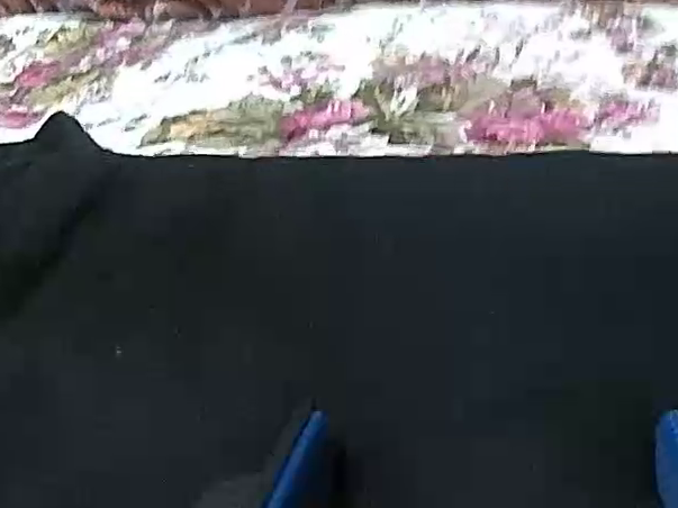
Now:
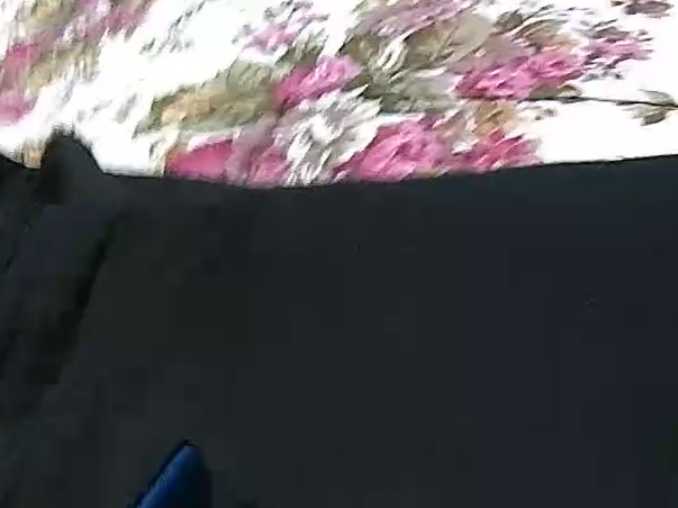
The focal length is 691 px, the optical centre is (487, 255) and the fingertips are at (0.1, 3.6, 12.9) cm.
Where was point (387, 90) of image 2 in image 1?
[396, 127]
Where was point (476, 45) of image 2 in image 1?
[487, 99]
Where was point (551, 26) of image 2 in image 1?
[562, 91]
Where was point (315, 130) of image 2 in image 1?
[322, 151]
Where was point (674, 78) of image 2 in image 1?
out of view
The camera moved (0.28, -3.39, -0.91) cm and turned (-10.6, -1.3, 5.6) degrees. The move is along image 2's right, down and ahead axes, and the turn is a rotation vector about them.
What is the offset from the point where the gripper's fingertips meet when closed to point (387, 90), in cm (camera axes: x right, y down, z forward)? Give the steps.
Same point in image 1: (396, 127)
Lens distortion: small
Without the rotation = (396, 127) rotated by (10.6, 1.3, -5.6) degrees = (388, -1)
Parallax in y = -1 - 90 = -91 px
Pixels from centre = -1 - 255 = -256 px
Depth = (focal length · move down - pixels from centre · move ahead) / parallax = (691 · (-3.39) - (-256) · (-0.91)) / (-91) = (-2342.49 - 232.96) / (-91) = -2575.45 / (-91) = 28.3 cm
Right of the camera ≈ -4.2 cm
Down from the camera ≈ -6.9 cm
Offset = (right, down, depth) - fingertips = (-4.2, -6.9, 28.3) - (0.1, 3.6, 12.9) = (-4.3, -10.5, 15.4) cm
Between the fingers? no
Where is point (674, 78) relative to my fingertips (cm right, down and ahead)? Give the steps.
Same point in image 1: out of view, so can't triangulate
Depth by eye ≈ 27.7 cm
Right of the camera ≈ 7.9 cm
Down from the camera ≈ -7.5 cm
Offset = (right, down, depth) - fingertips = (7.9, -7.5, 27.7) - (0.1, 3.6, 12.9) = (7.8, -11.1, 14.8) cm
Between the fingers? no
